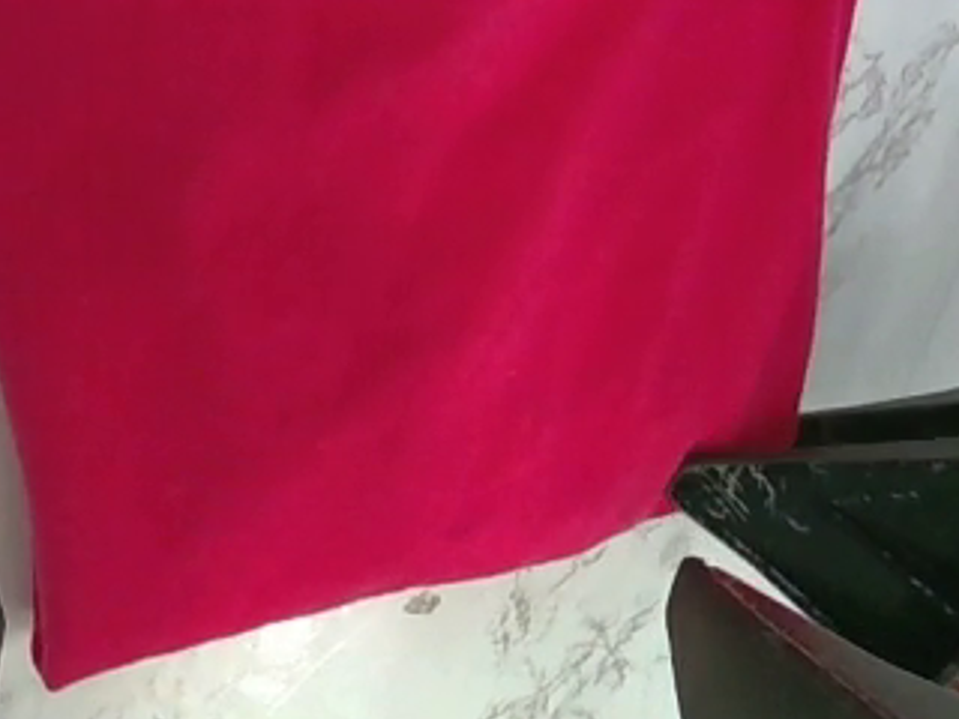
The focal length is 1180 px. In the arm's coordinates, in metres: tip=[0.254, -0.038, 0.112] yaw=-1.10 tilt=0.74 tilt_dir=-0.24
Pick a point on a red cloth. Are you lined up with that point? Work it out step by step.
Red cloth: pixel (388, 58)
Going straight down, the gripper lands at: (91, 407)
Error right in the picture ~ 0.059 m
Error up in the picture ~ 0.062 m
Picture right, in the arm's axes = (cos(yaw), sin(yaw)) = (cos(-1.10), sin(-1.10)) = (0.454, -0.891)
Picture up, in the arm's axes = (-sin(yaw), cos(yaw)) = (0.891, 0.454)
Move = error right * picture right + error up * picture up = 0.059 * (0.454, -0.891) + 0.062 * (0.891, 0.454) = (0.082, -0.024) m
Goal = tip + move = (0.254, -0.038) + (0.082, -0.024) = (0.336, -0.062) m
Distance to move = sqrt(0.082**2 + (-0.024)**2) = 0.085 m
Lined up (within 0.02 m)? 0.085 >= 0.02, so no
